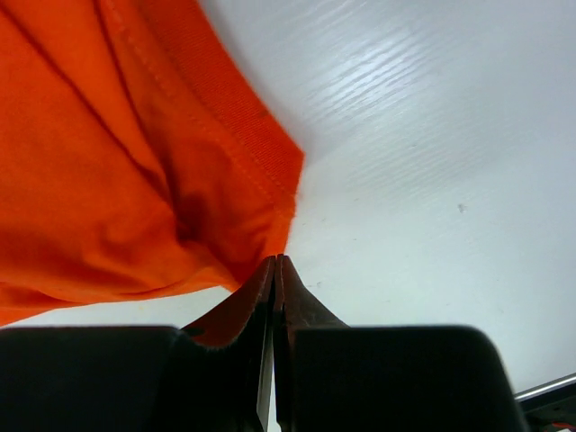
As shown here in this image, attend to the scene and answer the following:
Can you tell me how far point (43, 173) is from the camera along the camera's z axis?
0.491 ft

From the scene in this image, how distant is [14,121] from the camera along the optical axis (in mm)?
138

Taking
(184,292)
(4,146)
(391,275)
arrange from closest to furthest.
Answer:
(4,146) → (184,292) → (391,275)

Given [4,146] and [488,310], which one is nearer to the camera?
[4,146]

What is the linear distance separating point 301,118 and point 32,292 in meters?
0.156

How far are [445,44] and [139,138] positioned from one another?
132 mm

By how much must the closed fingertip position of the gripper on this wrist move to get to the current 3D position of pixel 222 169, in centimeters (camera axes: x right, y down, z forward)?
(-2.6, -4.2, 1.4)

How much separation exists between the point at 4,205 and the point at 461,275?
0.249 m

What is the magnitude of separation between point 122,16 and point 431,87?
0.126m

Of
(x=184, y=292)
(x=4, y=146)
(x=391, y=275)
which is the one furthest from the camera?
(x=391, y=275)

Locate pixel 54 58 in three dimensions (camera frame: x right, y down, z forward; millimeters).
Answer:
(-87, -59, 130)

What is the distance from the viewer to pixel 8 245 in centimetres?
15.8

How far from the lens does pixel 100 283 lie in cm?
16.9

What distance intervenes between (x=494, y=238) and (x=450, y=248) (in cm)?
2.7

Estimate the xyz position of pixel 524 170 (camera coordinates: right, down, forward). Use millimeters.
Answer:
(123, -25, 185)

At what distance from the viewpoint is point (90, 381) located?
0.100 feet

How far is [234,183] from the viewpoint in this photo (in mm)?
167

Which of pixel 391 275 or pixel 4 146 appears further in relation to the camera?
pixel 391 275

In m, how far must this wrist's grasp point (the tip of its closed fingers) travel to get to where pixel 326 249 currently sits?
0.059

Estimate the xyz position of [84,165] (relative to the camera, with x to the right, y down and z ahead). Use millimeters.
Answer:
(-86, -22, 148)

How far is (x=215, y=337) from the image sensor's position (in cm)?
7.1

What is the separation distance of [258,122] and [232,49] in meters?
0.030

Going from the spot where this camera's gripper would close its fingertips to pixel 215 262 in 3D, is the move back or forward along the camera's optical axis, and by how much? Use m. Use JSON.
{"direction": "forward", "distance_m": 0.026}

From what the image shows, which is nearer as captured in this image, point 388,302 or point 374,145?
point 374,145

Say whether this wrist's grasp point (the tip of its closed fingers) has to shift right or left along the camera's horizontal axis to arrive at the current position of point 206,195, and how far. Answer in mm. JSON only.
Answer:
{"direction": "left", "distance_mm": 34}

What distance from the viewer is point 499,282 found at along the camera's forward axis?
233 millimetres

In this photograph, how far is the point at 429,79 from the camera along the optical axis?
154 millimetres
